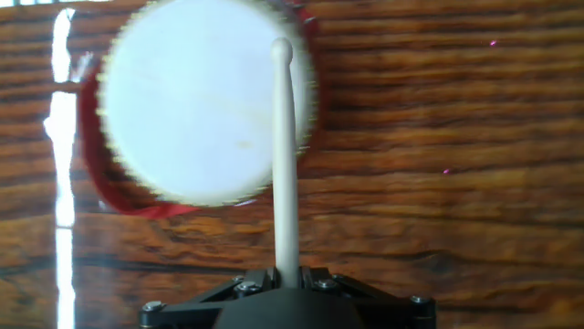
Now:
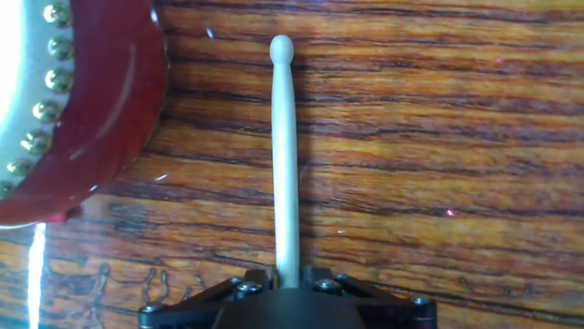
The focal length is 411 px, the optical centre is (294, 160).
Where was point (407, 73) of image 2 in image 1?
[462, 85]
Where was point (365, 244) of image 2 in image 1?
[442, 193]
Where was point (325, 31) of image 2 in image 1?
[409, 62]
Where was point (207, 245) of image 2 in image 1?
[340, 204]
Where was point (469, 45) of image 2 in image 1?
[500, 64]
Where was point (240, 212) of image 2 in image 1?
[361, 181]
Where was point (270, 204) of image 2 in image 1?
[380, 174]
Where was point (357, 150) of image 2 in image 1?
[434, 135]
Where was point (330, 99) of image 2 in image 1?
[415, 104]
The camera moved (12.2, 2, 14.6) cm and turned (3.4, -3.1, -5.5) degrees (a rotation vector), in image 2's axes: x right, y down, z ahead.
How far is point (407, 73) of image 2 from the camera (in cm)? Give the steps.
Match in image 1: (462, 85)
Lens distortion: small
Corrected for the turn = (462, 85) rotated by (-3.4, 3.1, 5.5) degrees = (492, 126)
Shift in x = 492 − 407 = 85 px
Pixels from centre = 492 − 294 = 198 px
Depth = (focal length × move right − pixels from centre × move ahead) ÷ shift = (411 × 12.2 − 198 × 14.6) ÷ 85 = (5014.2 − 2890.8) ÷ 85 = 2123.4 ÷ 85 = 25.0 cm
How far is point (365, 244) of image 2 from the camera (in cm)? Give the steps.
Match in image 1: (442, 193)
Lens distortion: small
Corrected for the turn = (442, 193) rotated by (-3.4, 3.1, 5.5) degrees = (464, 234)
Shift in x = 464 − 365 = 99 px
Pixels from centre = 464 − 294 = 170 px
Depth = (focal length × move right − pixels from centre × move ahead) ÷ shift = (411 × 12.2 − 170 × 14.6) ÷ 99 = (5014.2 − 2482) ÷ 99 = 2532.2 ÷ 99 = 25.6 cm
